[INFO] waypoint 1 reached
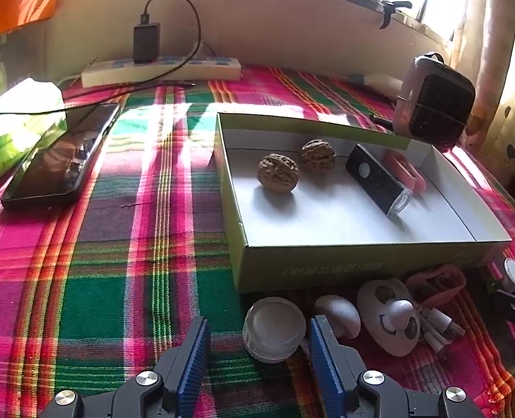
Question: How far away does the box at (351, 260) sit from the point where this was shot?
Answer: 138 mm

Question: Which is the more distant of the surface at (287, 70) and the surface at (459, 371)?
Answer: The surface at (287, 70)

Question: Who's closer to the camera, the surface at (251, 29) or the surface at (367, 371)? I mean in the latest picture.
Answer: The surface at (367, 371)

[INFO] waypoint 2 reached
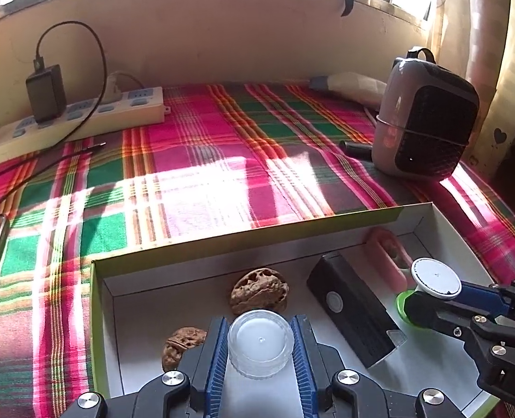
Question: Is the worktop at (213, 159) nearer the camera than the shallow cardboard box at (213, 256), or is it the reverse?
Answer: The shallow cardboard box

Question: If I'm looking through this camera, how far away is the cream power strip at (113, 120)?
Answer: 293 mm

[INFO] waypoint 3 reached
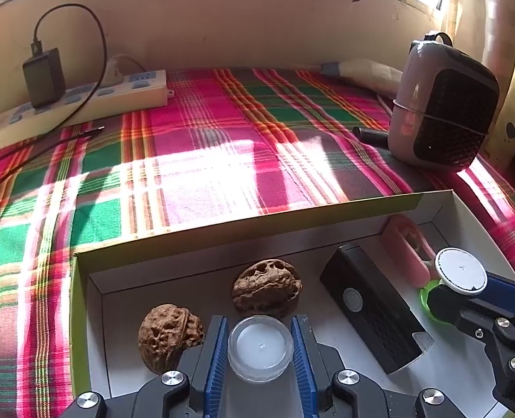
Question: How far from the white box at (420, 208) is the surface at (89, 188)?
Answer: 242 mm

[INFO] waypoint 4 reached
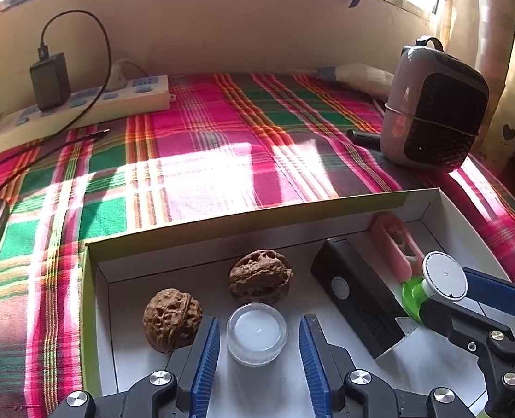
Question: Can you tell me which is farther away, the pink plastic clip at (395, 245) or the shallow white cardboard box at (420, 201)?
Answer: The shallow white cardboard box

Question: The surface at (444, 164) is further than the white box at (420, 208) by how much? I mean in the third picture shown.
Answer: 73 mm

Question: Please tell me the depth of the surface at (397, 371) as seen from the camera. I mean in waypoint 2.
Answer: 130 mm

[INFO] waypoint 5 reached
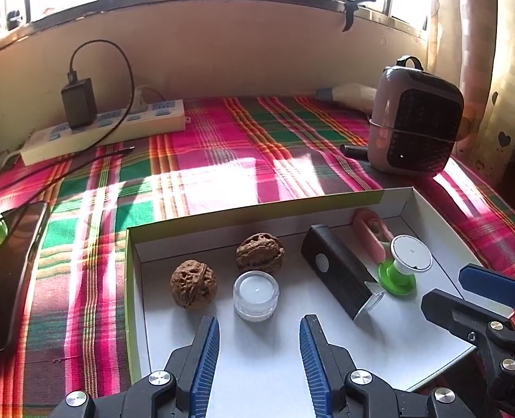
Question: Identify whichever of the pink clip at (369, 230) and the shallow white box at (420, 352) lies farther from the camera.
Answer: The pink clip

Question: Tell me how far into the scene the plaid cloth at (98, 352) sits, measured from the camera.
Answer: 136 mm

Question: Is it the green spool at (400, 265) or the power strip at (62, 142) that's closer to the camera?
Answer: The green spool

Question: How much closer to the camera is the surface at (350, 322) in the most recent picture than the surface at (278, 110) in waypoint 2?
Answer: 221 mm

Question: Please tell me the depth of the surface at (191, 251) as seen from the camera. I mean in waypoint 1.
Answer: 158 mm

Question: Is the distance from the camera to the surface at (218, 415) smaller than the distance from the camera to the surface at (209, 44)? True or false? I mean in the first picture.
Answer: True

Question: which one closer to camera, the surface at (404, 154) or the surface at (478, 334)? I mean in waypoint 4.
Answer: The surface at (478, 334)

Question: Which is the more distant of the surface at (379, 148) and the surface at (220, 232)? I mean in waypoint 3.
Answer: The surface at (379, 148)

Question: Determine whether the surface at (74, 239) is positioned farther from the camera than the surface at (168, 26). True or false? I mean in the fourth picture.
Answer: False

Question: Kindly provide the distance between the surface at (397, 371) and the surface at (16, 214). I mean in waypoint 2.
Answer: 321 mm

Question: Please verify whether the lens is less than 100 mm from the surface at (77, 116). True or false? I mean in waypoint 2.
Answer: False

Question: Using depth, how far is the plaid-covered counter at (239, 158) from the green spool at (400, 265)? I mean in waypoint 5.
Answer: 204 mm

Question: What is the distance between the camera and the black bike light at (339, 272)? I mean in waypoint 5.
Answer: 171 mm

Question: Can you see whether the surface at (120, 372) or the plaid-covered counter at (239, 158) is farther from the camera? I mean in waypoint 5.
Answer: The plaid-covered counter at (239, 158)

